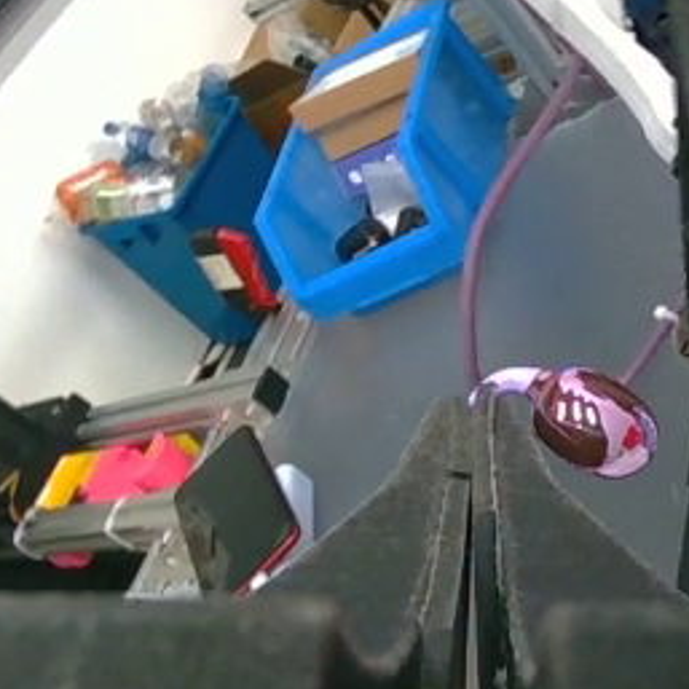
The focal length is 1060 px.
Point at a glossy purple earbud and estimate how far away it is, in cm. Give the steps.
Pixel: (596, 422)
Endpoints: (532, 367), (642, 465)
Size in the image = √((642 - 532)² + (465 - 367)²) = 147 px
Actual size ≈ 2.1 cm
Depth = focal length × actual size / size in the image = 1060 × 2.1 / 147 = 15.1 cm
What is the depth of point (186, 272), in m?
2.415
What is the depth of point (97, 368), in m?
2.395
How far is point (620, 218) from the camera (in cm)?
71.8
